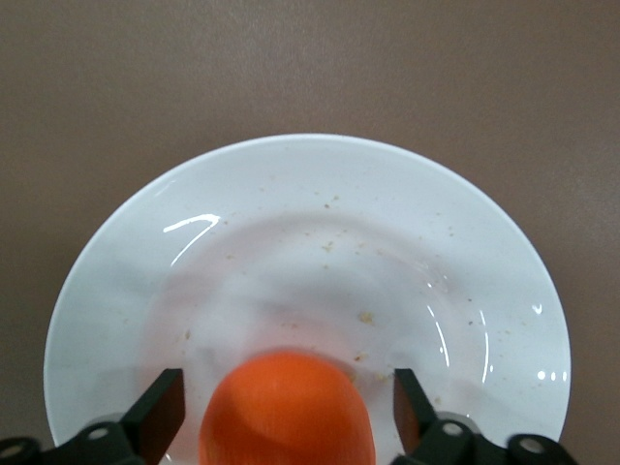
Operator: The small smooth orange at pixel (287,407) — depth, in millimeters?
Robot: 141 mm
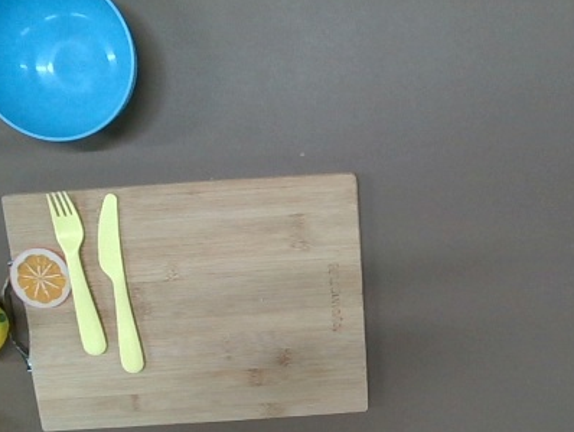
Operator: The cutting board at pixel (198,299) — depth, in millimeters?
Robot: 542 mm
